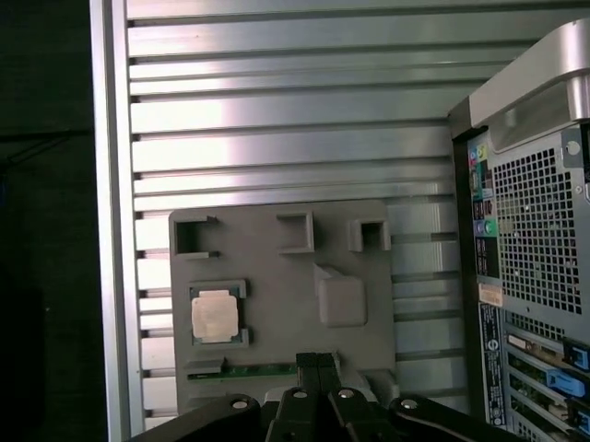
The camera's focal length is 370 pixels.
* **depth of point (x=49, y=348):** 118 centimeters.
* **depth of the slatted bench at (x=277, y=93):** 38 centimeters.
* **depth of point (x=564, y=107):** 23 centimeters.
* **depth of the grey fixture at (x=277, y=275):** 36 centimeters.
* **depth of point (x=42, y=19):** 124 centimeters.
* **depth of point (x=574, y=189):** 23 centimeters.
